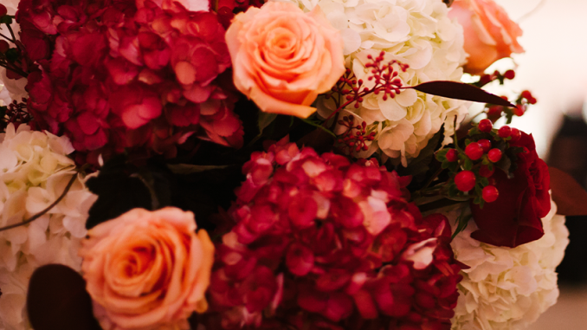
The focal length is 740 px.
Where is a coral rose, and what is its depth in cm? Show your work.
Position in the image: (146, 272)
Opposite edges: (95, 314), (203, 230)
Size in the image = sqrt((203 - 95)**2 + (314 - 230)**2) = 137 px
Physical size ~ 7.6 cm
Depth = focal length * physical size / size in the image = 740 * 7.6 / 137 = 41.1 cm
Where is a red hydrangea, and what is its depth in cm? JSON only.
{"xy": [132, 42], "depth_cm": 44.3}
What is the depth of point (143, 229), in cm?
41.0
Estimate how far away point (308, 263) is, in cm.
42.6
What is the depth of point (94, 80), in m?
0.45
